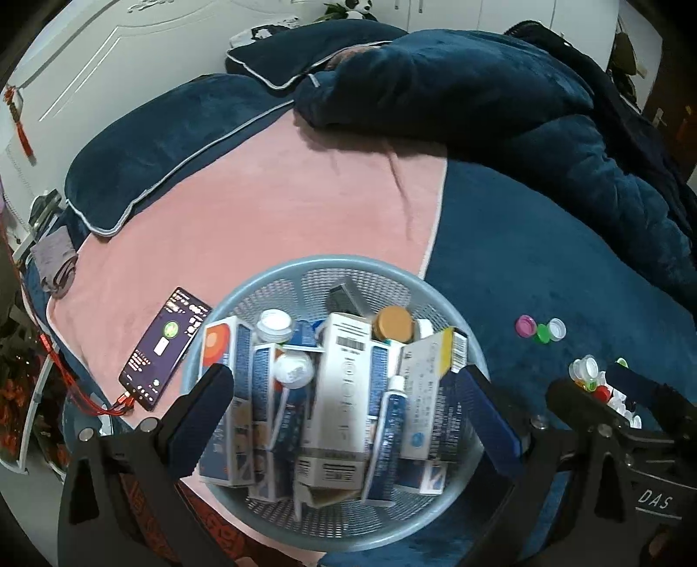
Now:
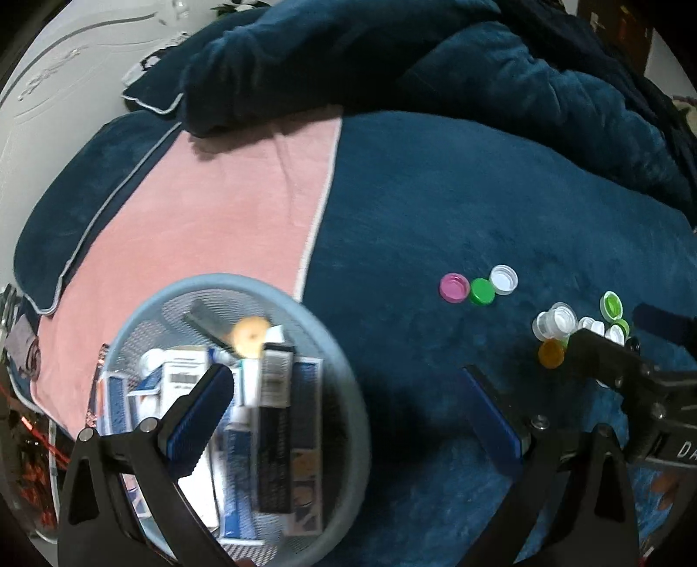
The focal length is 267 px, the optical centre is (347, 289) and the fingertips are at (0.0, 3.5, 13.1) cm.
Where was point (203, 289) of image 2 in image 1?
[358, 270]
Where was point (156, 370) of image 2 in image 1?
[307, 329]
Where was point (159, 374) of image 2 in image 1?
[319, 334]
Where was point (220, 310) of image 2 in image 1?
[366, 292]
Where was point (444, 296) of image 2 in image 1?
[518, 330]
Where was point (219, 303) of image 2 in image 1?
[370, 287]
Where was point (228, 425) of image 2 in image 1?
[389, 391]
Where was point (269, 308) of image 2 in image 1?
[419, 303]
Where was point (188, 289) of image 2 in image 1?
[343, 265]
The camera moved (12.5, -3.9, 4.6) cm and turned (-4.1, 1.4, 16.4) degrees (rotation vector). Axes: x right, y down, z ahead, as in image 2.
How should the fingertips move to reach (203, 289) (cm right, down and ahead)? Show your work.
Same point in image 1: (358, 270)
Lens distortion: too large to triangulate
Depth ≈ 21.0 cm
Right of the camera ≈ -12.6 cm
Down from the camera ≈ 0.1 cm
Offset = (right, down, depth) - fingertips = (-12.6, 0.1, 21.0) - (0.0, 3.5, 13.1) = (-12.6, -3.4, 7.9) cm
Between the fingers? no
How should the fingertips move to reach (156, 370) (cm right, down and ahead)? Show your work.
Same point in image 1: (307, 329)
Lens distortion: too large to triangulate
Depth ≈ 17.3 cm
Right of the camera ≈ -15.9 cm
Down from the camera ≈ 6.7 cm
Offset = (right, down, depth) - fingertips = (-15.9, 6.7, 17.3) - (0.0, 3.5, 13.1) = (-15.9, 3.2, 4.2) cm
Between the fingers? no
